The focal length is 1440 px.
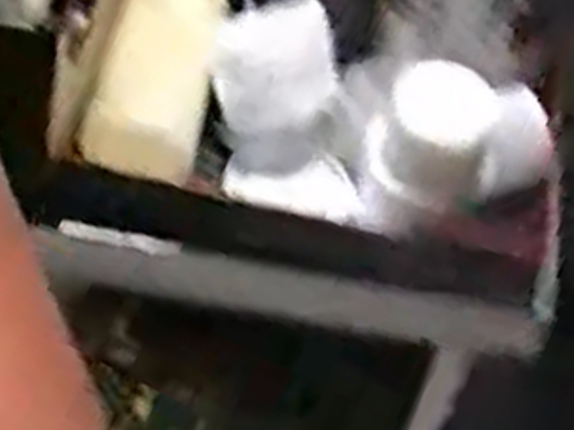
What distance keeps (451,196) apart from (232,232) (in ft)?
0.462

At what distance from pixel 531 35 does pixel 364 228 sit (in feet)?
0.484

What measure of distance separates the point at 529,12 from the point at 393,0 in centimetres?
8.5

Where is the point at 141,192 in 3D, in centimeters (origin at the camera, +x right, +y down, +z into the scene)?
(-8.7, -1.4, 85.8)

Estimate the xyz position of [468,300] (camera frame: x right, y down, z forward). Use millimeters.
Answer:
(108, 51, 853)

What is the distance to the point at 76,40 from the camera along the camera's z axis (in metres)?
0.789

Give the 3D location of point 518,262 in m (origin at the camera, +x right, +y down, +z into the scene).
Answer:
(0.131, 0.027, 0.816)

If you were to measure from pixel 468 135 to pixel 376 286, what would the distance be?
120 mm

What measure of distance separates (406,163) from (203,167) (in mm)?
126

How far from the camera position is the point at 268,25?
34.25 inches

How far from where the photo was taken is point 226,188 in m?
0.849

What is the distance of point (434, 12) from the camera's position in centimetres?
85.2

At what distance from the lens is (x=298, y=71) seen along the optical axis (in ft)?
2.825

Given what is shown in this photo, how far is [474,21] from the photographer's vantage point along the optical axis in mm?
843

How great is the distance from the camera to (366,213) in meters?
0.827

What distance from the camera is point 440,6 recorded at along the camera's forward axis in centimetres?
84.6

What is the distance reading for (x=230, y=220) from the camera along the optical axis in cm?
85.6

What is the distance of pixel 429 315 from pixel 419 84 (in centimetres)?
15.0
